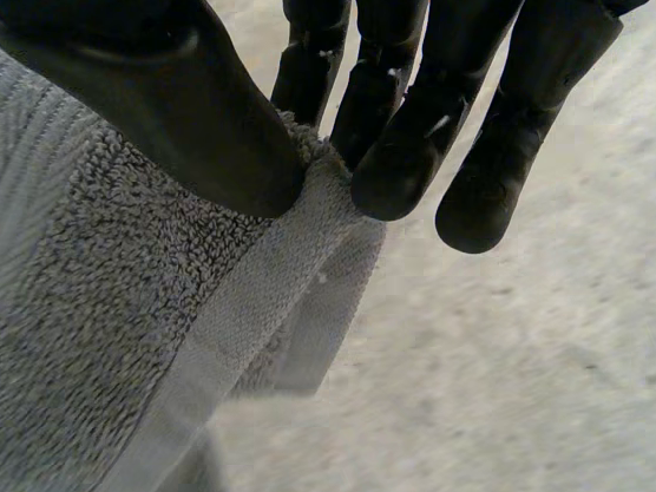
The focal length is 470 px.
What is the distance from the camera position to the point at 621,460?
19.24 inches

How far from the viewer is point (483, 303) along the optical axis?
55.1 centimetres

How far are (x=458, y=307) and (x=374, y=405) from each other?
0.500 feet

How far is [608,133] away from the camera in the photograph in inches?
22.67

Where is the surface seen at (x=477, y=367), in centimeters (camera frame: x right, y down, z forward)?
(17.3, 14.1, 53.7)

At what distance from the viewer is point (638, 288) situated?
54.3 cm

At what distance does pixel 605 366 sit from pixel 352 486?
0.319 metres

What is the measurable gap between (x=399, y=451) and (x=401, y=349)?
11.5 cm

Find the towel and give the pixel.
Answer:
(105, 328)

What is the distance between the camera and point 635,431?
19.56 inches

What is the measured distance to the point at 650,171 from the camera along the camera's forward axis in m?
0.567

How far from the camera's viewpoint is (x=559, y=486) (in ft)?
1.606

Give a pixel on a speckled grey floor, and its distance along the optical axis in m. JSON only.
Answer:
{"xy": [542, 387], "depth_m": 0.525}

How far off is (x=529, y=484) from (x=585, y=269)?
25.1 cm

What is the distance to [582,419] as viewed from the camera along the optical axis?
0.509 metres

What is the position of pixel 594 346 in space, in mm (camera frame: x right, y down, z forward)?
(307, 116, 533)
